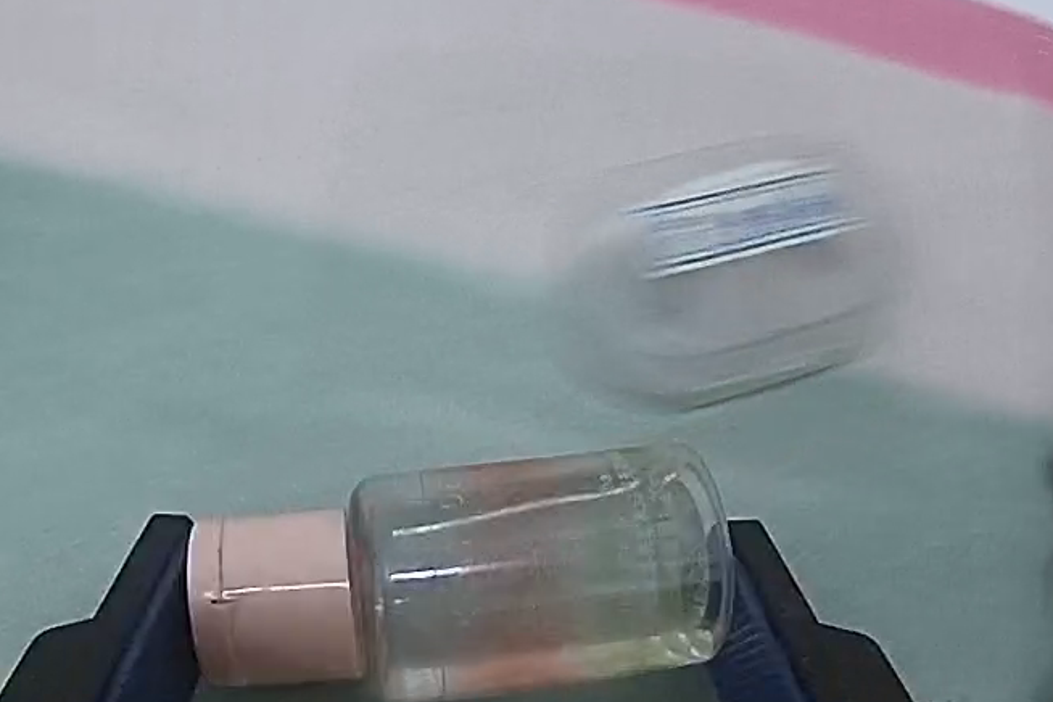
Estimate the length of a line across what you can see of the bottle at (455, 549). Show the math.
True size ~ 2.6 cm
Edge pixels: (445, 469), (474, 695)
Size in the image = sqrt((474 - 445)**2 + (695 - 469)**2) = 228 px
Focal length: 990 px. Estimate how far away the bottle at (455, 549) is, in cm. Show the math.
Distance from the camera = focal length * true size / size in the image = 990 * 2.6 / 228 = 11.3 cm
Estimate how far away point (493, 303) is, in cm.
15.1
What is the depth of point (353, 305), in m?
0.150
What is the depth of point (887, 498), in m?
0.132
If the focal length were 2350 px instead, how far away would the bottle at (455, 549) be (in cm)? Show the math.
Distance from the camera = focal length * true size / size in the image = 2350 * 2.6 / 228 = 26.8 cm
